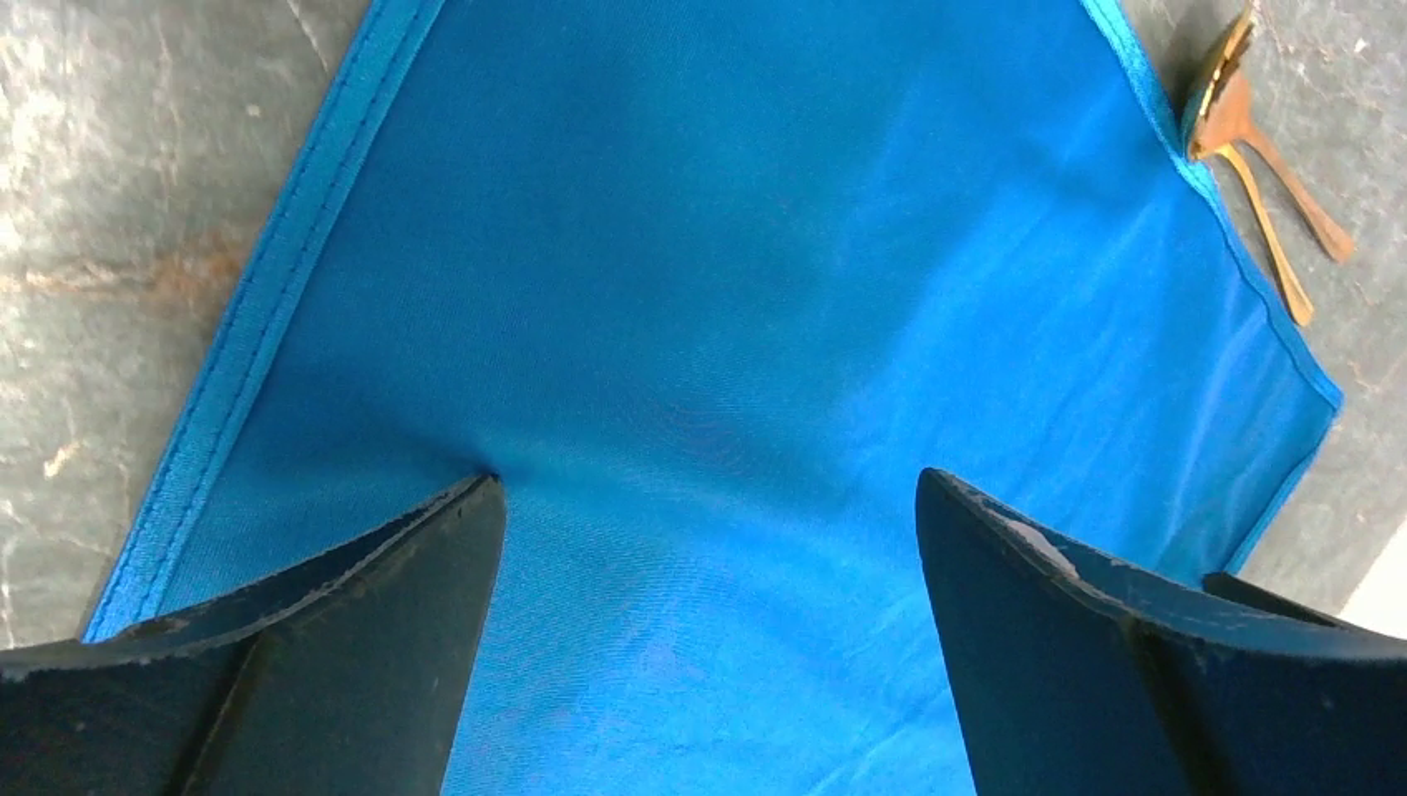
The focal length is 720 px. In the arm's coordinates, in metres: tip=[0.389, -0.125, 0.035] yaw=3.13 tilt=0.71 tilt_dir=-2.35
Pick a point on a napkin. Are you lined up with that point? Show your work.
Napkin: pixel (747, 282)
Where the gripper would land if lowered vertically: (651, 445)
Gap right in the picture ≈ 0.026 m
Gap up in the picture ≈ 0.036 m
Picture right, in the arm's axes = (cos(yaw), sin(yaw)) = (cos(3.13), sin(3.13)) = (-1.000, 0.012)
Picture up, in the arm's axes = (-sin(yaw), cos(yaw)) = (-0.012, -1.000)
Move = gap right × picture right + gap up × picture up = 0.026 × (-1.000, 0.012) + 0.036 × (-0.012, -1.000) = (-0.026, -0.036) m
New position = tip + move = (0.389, -0.125) + (-0.026, -0.036) = (0.363, -0.161) m
Distance to move = √((-0.026)² + (-0.036)²) = 0.044 m
Lined up (within 0.02 m)? 0.044 ≥ 0.02, so no
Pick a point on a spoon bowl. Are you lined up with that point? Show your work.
Spoon bowl: pixel (1225, 103)
Where the gripper would land if lowered vertically: (651, 445)
Gap right in the picture ≈ 0.198 m
Gap up in the picture ≈ 0.075 m
Picture right, in the arm's axes = (cos(yaw), sin(yaw)) = (cos(3.13), sin(3.13)) = (-1.000, 0.012)
Picture up, in the arm's axes = (-sin(yaw), cos(yaw)) = (-0.012, -1.000)
Move = gap right × picture right + gap up × picture up = 0.198 × (-1.000, 0.012) + 0.075 × (-0.012, -1.000) = (-0.199, -0.073) m
New position = tip + move = (0.389, -0.125) + (-0.199, -0.073) = (0.190, -0.198) m
Distance to move = √((-0.199)² + (-0.073)²) = 0.212 m
Lined up (within 0.02 m)? 0.212 ≥ 0.02, so no
